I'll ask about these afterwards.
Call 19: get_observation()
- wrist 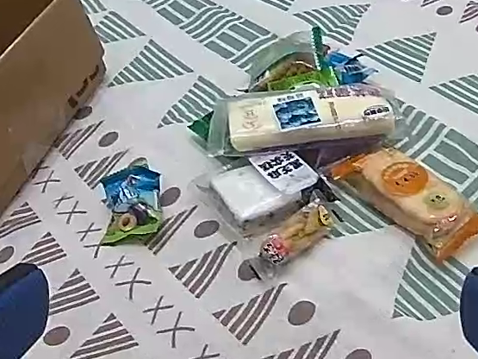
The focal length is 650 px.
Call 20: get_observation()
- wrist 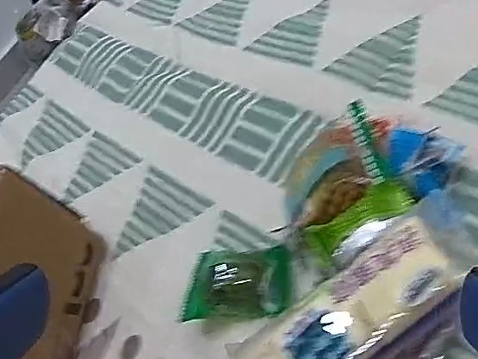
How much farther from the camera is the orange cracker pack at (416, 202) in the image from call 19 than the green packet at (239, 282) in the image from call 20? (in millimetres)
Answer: 68 millimeters
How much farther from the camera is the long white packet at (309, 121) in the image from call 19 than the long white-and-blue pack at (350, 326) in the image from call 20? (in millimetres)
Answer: 164 millimeters
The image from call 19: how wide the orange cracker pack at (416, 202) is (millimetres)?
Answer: about 41 millimeters
